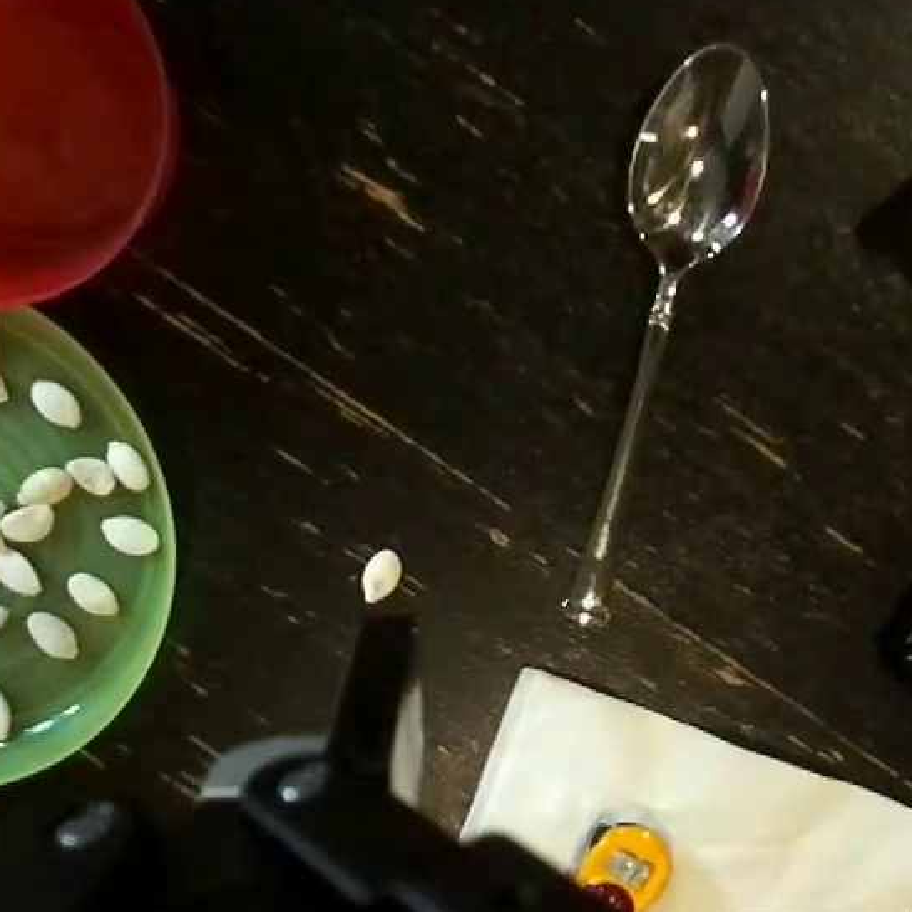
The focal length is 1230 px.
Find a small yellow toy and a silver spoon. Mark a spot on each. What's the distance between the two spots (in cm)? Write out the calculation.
Small yellow toy: at (628, 862), depth ≈ 43.5 cm
Silver spoon: at (700, 171), depth ≈ 38.7 cm
Gap across the image ≈ 23.3 cm
Depth gap = 43.5 − 38.7 = 4.8 cm
Total distance = √(gap across the image² + depth gap²) = √(23.3² + 4.8²) = 23.8 cm
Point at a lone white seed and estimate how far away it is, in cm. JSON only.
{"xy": [384, 576], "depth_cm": 43.6}
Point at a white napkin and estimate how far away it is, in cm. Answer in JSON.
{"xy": [785, 820], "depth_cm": 44.1}
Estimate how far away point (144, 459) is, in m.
0.426
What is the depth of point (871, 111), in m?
0.398
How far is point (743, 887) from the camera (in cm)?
44.6
